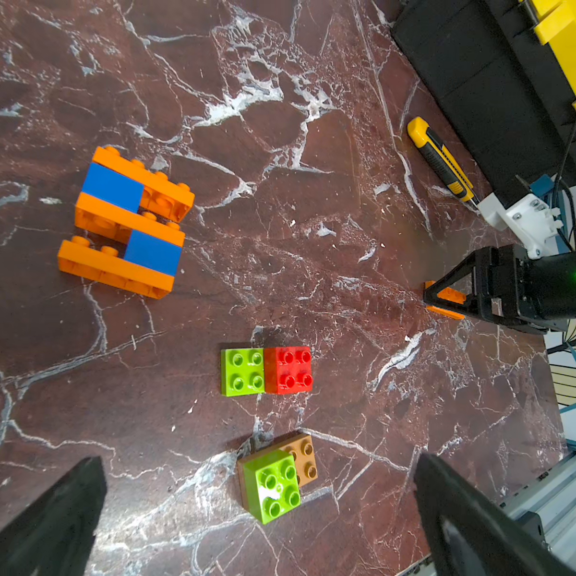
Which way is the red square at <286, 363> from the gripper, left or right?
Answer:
right
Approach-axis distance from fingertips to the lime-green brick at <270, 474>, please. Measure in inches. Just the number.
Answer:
3.0
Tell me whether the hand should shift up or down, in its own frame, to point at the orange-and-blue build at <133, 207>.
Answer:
up
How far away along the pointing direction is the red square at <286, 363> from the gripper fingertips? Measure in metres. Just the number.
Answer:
0.123
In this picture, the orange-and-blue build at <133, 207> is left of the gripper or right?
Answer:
left
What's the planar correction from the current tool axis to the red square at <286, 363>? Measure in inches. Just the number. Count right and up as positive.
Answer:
[0.8, -2.5]
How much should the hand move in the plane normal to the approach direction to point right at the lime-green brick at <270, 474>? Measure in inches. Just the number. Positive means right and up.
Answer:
[0.3, -4.4]
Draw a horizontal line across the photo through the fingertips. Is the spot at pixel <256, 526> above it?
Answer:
no
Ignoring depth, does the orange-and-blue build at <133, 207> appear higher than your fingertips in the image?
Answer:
yes
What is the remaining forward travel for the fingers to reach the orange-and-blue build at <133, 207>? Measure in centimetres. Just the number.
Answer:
13.6
